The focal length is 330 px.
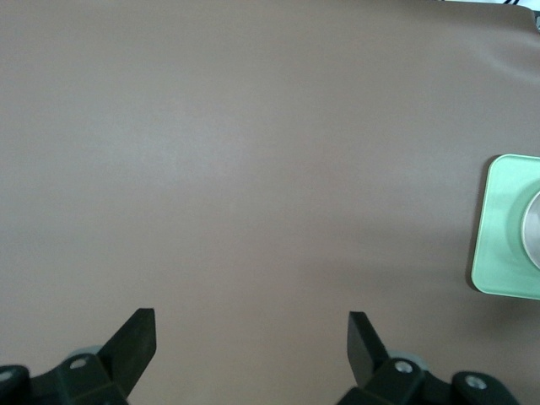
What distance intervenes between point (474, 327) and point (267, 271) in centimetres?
41.8

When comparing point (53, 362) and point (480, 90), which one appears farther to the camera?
point (53, 362)

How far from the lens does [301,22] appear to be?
1.997 feet

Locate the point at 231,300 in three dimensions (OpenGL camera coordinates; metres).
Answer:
(-0.080, -0.185, -0.639)

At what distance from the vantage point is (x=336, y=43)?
1.999 ft

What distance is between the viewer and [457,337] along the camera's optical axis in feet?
2.073

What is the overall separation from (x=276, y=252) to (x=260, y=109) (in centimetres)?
27.5

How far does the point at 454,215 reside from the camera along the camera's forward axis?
2.036ft

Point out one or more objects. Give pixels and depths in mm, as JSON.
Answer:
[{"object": "tray", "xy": [507, 228], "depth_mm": 615}]

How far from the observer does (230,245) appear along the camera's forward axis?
0.634 m

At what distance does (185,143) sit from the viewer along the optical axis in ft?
2.054

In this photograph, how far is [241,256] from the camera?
0.635 metres

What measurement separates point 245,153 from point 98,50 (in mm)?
345

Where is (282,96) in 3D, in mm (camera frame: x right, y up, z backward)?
(18, 207, -617)

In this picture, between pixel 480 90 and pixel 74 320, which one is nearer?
pixel 480 90

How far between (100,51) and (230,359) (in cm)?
64.8

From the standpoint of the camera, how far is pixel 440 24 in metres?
0.602
